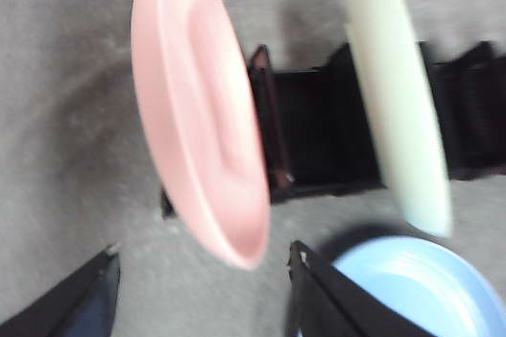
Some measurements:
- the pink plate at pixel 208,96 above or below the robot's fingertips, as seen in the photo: above
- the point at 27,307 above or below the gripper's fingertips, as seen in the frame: below
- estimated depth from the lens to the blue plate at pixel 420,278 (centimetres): 38
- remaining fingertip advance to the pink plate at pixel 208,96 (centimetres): 20
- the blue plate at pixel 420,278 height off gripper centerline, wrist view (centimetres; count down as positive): 17
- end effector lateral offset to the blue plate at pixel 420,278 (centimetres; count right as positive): 19
